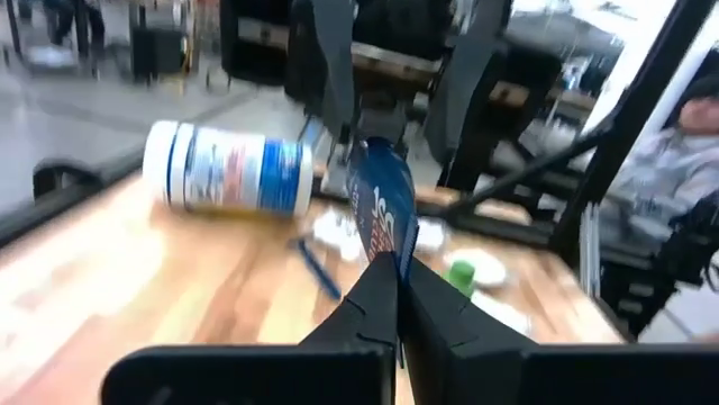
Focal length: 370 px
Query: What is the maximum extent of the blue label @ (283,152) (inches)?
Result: 3.8
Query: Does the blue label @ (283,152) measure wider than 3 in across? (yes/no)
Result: No.
